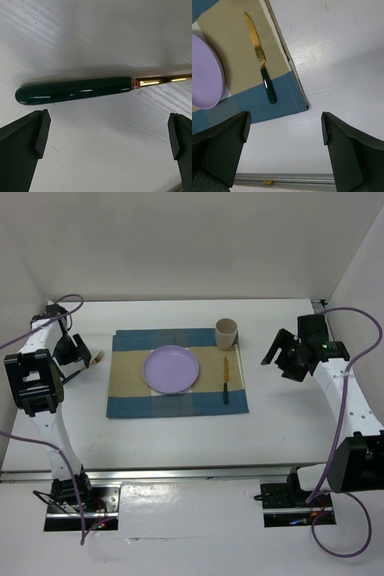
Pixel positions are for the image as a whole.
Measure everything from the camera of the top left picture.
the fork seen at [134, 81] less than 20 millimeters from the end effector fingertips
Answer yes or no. No
